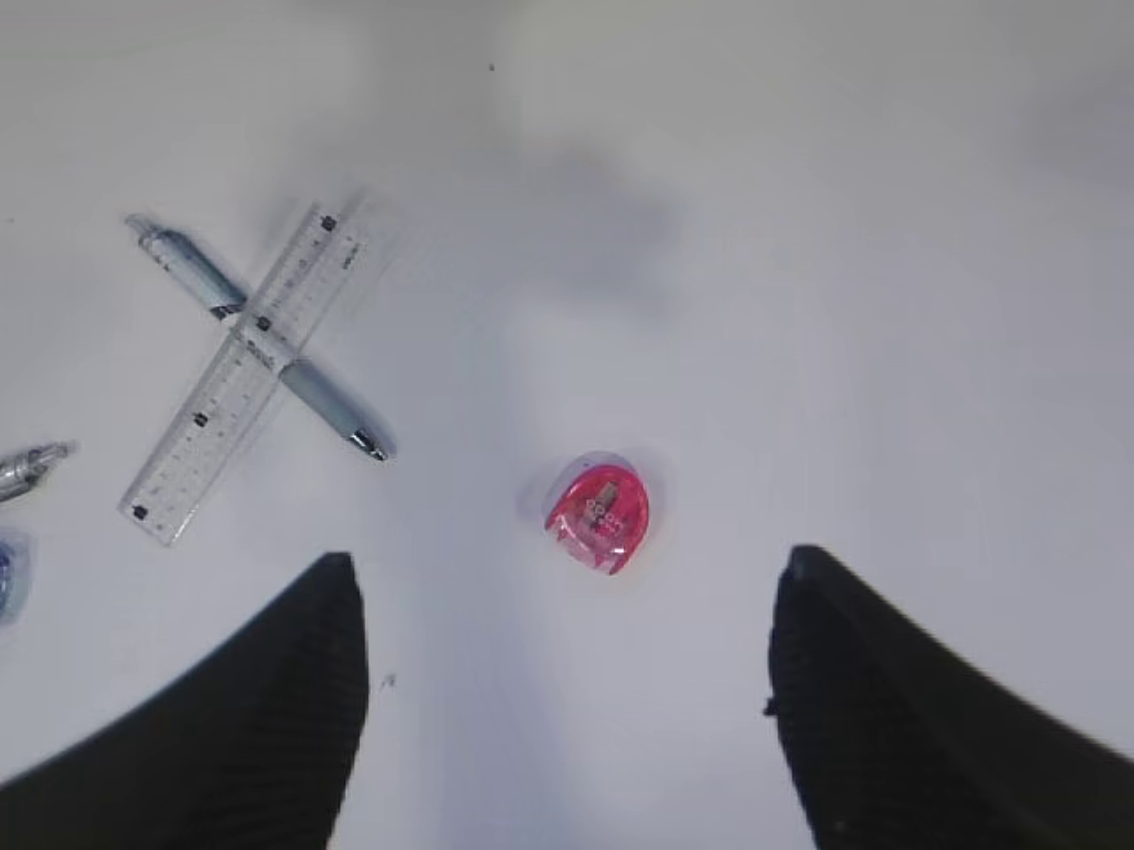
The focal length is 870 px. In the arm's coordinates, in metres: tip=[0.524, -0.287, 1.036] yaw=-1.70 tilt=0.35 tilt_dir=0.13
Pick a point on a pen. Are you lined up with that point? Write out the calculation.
Pen: at (170, 248)
Spot straight below the gripper: (604, 401)
Gap right in the image ≈ -0.183 m
Gap up in the image ≈ 0.064 m
Image right, in the arm's axes = (cos(yaw), sin(yaw)) = (cos(-1.70), sin(-1.70)) = (-0.129, -0.992)
Image up, in the arm's axes = (-sin(yaw), cos(yaw)) = (0.992, -0.129)
Move = gap right * image right + gap up * image up = -0.183 * (-0.129, -0.992) + 0.064 * (0.992, -0.129) = (0.087, 0.173) m
New position = tip + move = (0.524, -0.287) + (0.087, 0.173) = (0.611, -0.114) m
Distance to move = sqrt(0.087^2 + 0.173^2) = 0.194 m
Lined up (within 0.02 m)? 0.194 >= 0.02, so no
